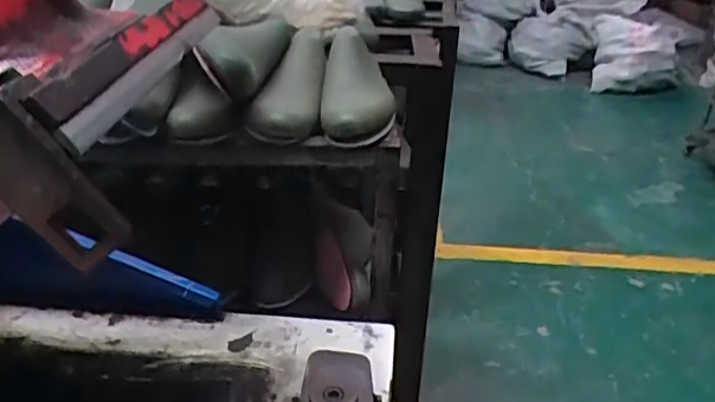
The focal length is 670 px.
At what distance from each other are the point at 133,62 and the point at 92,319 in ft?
1.555

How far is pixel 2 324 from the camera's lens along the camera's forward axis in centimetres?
79.7

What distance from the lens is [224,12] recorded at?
0.948 m

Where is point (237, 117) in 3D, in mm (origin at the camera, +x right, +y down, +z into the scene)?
(-139, -96, 774)

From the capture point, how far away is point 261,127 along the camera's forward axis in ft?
2.631

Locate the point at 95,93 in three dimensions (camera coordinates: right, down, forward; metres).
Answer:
(-0.150, -0.061, 0.383)

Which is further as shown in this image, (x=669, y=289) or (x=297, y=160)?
(x=669, y=289)

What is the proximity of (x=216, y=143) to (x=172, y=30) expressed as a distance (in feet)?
0.837

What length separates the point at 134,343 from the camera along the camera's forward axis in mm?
775

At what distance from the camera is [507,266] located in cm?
254.6

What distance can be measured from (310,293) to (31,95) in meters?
0.627

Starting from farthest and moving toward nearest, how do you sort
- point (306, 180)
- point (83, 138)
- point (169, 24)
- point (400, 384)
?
point (400, 384)
point (306, 180)
point (169, 24)
point (83, 138)

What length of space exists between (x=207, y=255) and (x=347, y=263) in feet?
0.611

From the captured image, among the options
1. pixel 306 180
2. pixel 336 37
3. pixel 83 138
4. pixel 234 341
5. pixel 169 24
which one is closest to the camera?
pixel 83 138

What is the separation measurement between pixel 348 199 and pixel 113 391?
0.597m

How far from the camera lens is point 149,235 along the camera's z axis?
2.824ft

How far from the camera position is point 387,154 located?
0.820m

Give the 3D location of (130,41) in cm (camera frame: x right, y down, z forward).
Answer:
(-15.0, -10.5, 44.3)

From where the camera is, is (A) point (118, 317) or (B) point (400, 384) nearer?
(A) point (118, 317)

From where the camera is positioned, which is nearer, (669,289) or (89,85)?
(89,85)

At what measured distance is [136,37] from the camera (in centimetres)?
45.3

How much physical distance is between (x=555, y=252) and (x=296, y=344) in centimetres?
213.9

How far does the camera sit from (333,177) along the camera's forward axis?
1129 millimetres
